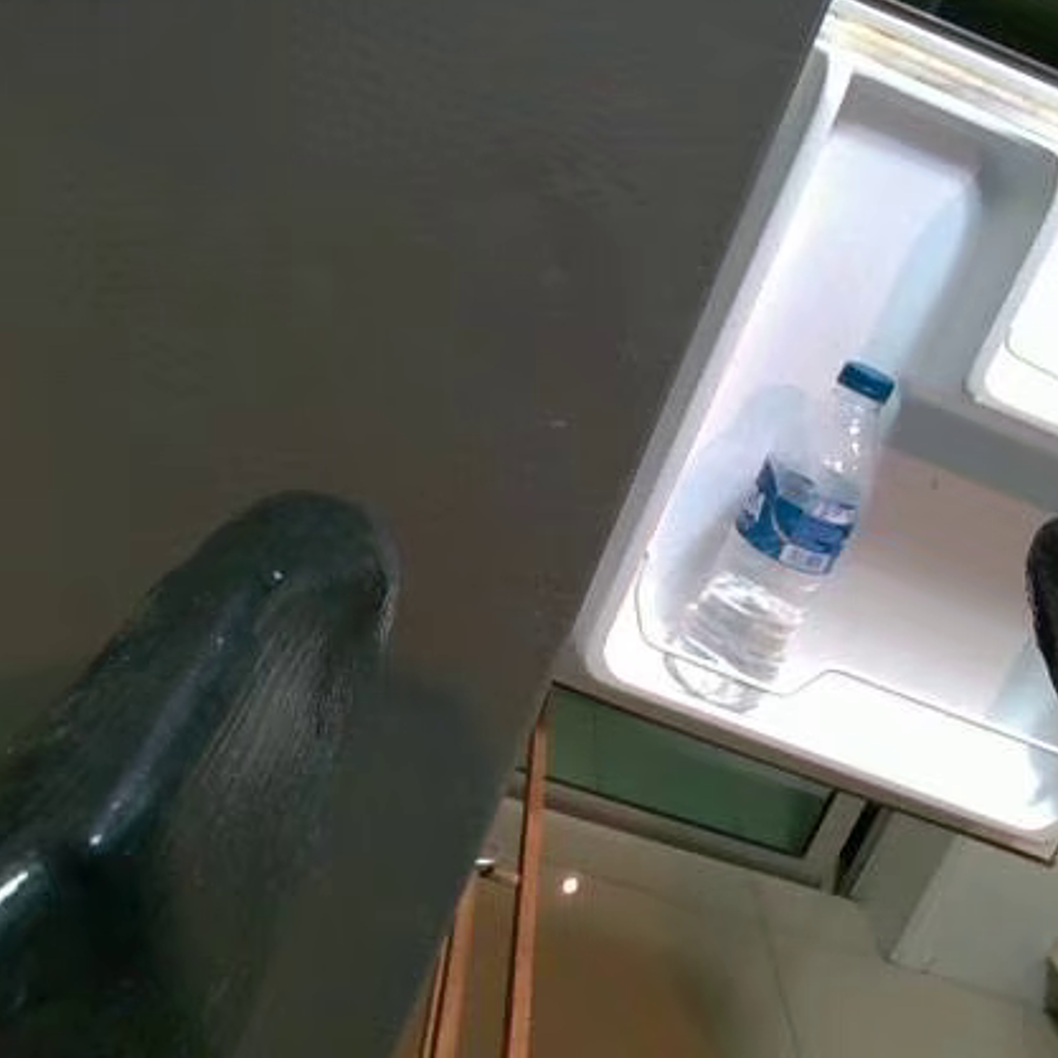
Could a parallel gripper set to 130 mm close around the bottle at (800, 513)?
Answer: Yes.
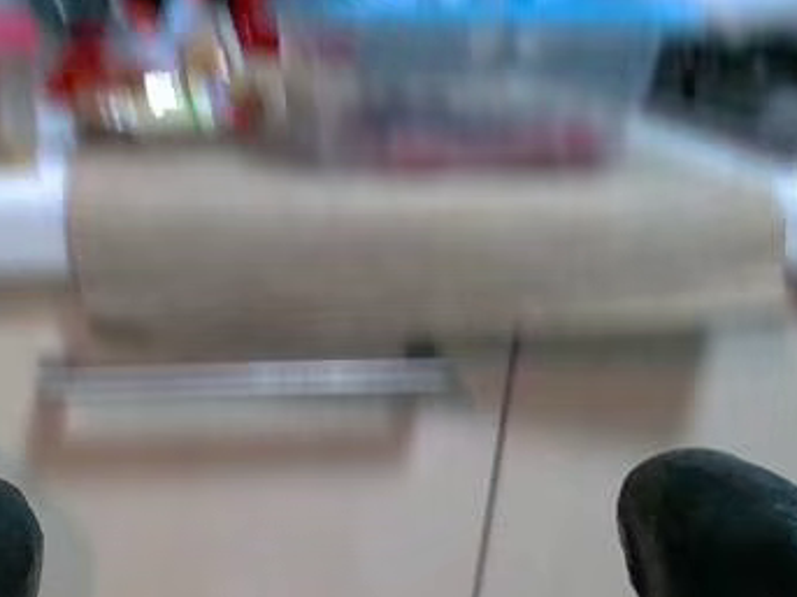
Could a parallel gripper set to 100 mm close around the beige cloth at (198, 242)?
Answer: Yes.
